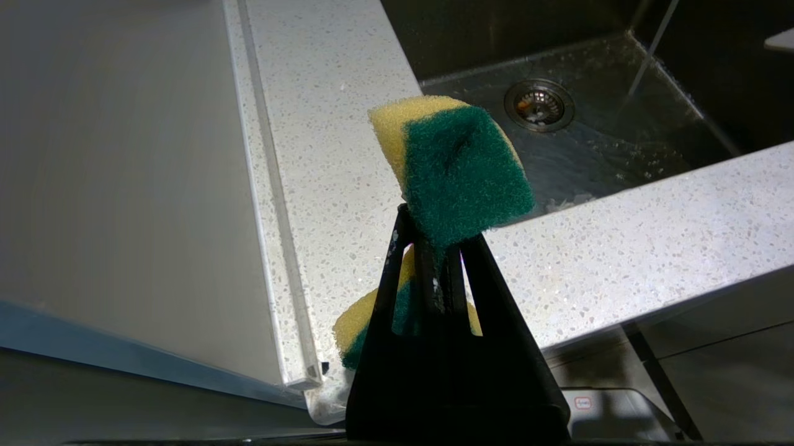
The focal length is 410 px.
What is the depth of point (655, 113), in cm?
68.1
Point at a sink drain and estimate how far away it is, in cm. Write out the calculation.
Position in the image: (538, 103)
Edge pixels: (505, 105), (573, 105)
Size in the image = 573 − 505 = 68 px
Real size ≈ 11.8 cm
Depth = focal length × real size ÷ size in the image = 410 × 11.8 ÷ 68 = 71.1 cm
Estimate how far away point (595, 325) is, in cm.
29.3
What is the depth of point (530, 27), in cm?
68.1
